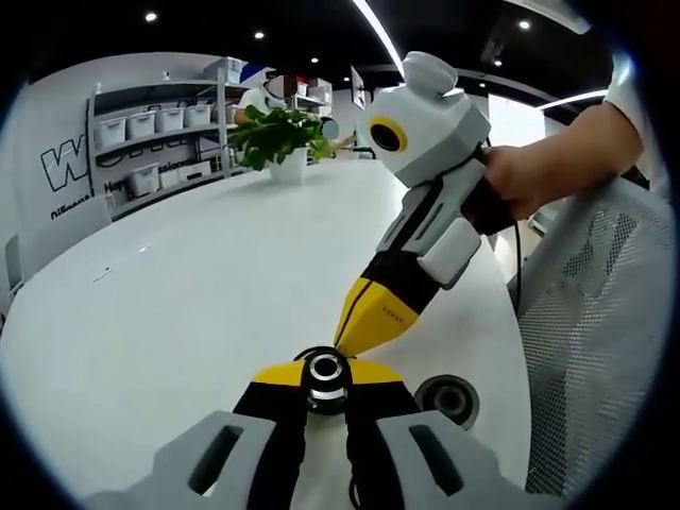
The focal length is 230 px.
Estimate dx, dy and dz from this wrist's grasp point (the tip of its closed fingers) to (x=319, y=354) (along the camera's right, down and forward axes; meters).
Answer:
(-0.015, 0.000, 0.017)

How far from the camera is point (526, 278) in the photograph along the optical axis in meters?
0.194

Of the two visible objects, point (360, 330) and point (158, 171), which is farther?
point (158, 171)

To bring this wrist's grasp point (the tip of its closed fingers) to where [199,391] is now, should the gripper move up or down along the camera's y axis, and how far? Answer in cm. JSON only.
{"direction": "down", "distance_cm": 3.3}

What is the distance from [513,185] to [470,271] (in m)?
0.158

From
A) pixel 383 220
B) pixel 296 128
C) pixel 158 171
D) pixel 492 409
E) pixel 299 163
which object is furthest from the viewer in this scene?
pixel 158 171

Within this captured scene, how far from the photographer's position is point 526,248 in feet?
6.649

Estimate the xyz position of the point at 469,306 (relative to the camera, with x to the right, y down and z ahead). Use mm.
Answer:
(130, 45, 191)

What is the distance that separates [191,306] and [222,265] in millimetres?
85

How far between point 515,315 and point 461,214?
7.13 inches

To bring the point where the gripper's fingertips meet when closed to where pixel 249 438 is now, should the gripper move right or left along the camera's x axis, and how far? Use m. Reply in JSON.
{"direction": "left", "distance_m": 0.028}

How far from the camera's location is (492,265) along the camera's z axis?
0.257 meters

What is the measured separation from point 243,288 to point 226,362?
9.7 cm

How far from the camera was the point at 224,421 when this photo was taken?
0.164 ft

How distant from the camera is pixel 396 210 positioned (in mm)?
454

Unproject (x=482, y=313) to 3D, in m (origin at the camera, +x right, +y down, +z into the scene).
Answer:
(0.142, 0.052, 0.181)

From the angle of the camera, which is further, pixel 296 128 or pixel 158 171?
pixel 158 171

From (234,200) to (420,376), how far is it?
25.09 inches

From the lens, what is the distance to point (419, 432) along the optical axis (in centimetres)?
5.1

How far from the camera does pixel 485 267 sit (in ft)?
0.833

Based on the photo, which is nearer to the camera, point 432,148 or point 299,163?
point 432,148

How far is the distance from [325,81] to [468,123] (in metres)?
5.398

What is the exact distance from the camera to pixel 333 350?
13.6 centimetres

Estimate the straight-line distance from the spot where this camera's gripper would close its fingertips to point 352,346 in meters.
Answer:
0.012

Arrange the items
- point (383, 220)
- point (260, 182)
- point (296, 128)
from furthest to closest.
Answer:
point (260, 182) > point (296, 128) > point (383, 220)

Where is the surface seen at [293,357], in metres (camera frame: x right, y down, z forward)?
(-0.031, 0.070, 0.150)

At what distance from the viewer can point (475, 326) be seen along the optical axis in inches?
6.60
